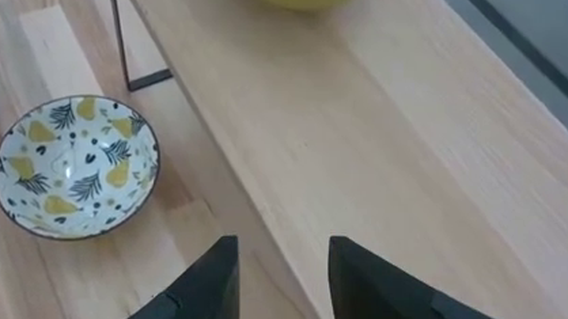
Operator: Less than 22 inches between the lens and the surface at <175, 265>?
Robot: yes
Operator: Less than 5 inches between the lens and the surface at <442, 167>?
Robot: no
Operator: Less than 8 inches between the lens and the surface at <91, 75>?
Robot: no
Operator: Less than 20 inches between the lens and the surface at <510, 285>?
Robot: yes
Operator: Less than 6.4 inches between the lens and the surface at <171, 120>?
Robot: no
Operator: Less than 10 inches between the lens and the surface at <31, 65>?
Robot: no
